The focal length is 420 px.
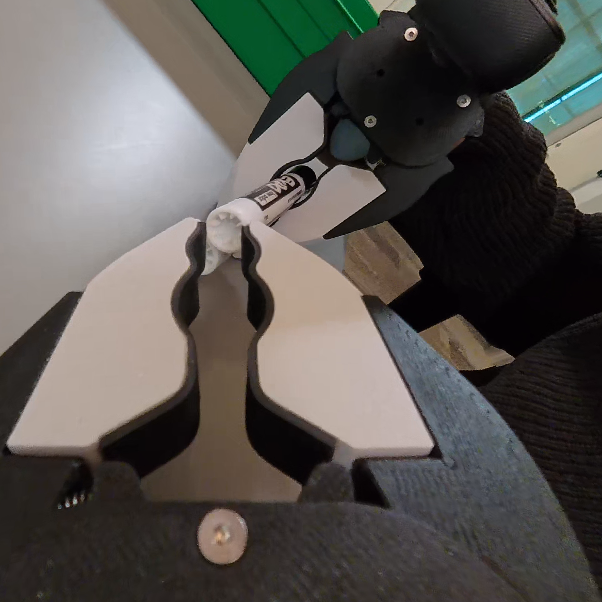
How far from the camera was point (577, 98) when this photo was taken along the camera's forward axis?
4724mm

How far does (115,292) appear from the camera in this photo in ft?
0.292

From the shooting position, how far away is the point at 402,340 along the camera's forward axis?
0.089m

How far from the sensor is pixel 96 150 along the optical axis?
0.195 m

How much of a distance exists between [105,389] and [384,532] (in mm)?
47

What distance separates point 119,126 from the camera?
217 millimetres

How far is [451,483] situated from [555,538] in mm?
13

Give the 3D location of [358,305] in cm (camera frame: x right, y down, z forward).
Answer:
(1.1, 0.0, 9.6)

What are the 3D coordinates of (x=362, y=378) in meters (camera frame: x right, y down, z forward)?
(0.010, 0.013, 0.080)

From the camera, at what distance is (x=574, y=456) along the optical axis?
0.873 feet

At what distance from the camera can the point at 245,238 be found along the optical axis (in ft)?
0.383

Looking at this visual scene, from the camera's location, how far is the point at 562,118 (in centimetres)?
464.4

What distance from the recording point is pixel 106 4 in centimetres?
25.1

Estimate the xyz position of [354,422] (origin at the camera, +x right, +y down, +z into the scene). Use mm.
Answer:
(7, 19, 73)
